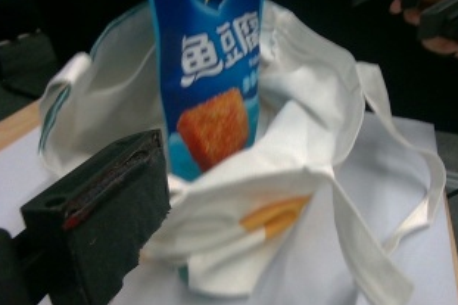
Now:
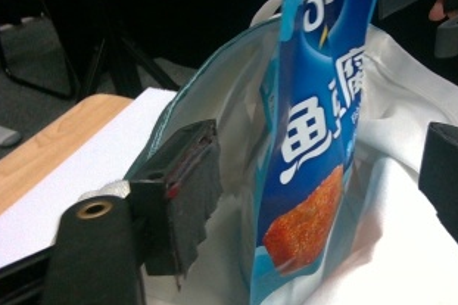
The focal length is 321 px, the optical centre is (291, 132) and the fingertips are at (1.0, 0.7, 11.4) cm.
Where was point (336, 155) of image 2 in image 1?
[231, 80]
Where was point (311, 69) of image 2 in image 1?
[200, 17]
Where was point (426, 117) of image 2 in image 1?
[324, 75]
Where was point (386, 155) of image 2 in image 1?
[289, 99]
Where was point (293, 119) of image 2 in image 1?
[189, 46]
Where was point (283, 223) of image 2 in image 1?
[191, 117]
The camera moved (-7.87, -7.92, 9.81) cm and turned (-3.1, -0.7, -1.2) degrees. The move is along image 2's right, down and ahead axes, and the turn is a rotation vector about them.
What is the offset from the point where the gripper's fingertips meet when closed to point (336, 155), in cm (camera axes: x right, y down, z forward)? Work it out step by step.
In image 1: (231, 80)
Lens distortion: small
With the camera's turn undone = (231, 80) rotated by (3.1, 0.7, 1.2) degrees = (236, 61)
Disparity in x = 236 − 336 = -100 px
Pixels from centre = 236 − 291 = -55 px
Depth = (focal length × move right − pixels from centre × move ahead) ÷ disparity = (321 × (-7.87) − (-55) × 9.81) ÷ (-100) = (-2526.27 − (-539.55)) ÷ (-100) = -1986.72 ÷ (-100) = 19.9 cm
Right of the camera = (x − centre x) × depth ÷ focal length = (336 − 291) × 19.9 ÷ 321 = 2.8 cm
Down from the camera = (y − centre y) × depth ÷ focal length = (155 − 132) × 19.9 ÷ 321 = 1.4 cm
Offset = (right, down, depth) − fingertips = (2.8, 1.4, 19.9) − (1.0, 0.7, 11.4) = (1.8, 0.7, 8.5) cm
Would the fingertips close on that exact spot? no
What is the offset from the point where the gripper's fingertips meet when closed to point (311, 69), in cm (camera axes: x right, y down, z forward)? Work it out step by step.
In image 1: (200, 17)
Lens distortion: small
With the camera's turn undone = (200, 17) rotated by (3.1, 0.7, 1.2) degrees = (205, -4)
Disparity in x = 205 − 311 = -106 px
Pixels from centre = 205 − 291 = -86 px
Depth = (focal length × move right − pixels from centre × move ahead) ÷ disparity = (321 × (-7.87) − (-86) × 9.81) ÷ (-106) = (-2526.27 − (-843.66)) ÷ (-106) = -1682.61 ÷ (-106) = 15.9 cm
Right of the camera = (x − centre x) × depth ÷ focal length = (311 − 291) × 15.9 ÷ 321 = 1.0 cm
Down from the camera = (y − centre y) × depth ÷ focal length = (69 − 132) × 15.9 ÷ 321 = -3.1 cm
Offset = (right, down, depth) − fingertips = (1.0, -3.1, 15.9) − (1.0, 0.7, 11.4) = (0.0, -3.8, 4.5) cm
Would the fingertips close on that exact spot? no
